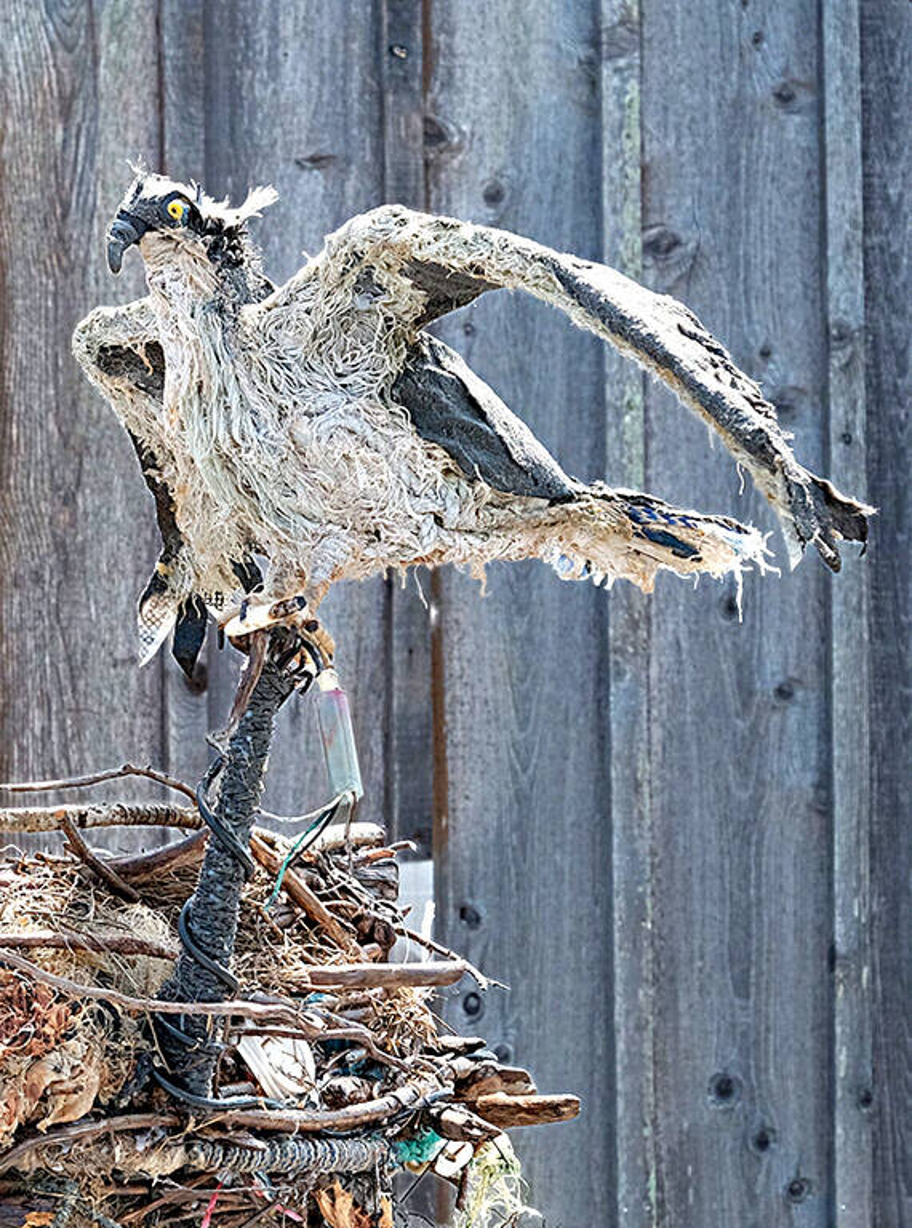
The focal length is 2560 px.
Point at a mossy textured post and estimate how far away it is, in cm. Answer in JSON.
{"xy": [220, 889], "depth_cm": 237.5}
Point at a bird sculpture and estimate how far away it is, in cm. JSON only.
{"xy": [388, 419], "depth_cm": 230.4}
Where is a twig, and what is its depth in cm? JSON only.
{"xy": [333, 1115], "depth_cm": 242.5}
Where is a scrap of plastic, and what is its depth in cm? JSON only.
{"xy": [338, 736], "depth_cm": 237.1}
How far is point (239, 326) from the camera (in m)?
2.317
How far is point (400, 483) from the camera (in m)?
2.301
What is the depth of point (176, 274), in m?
2.317
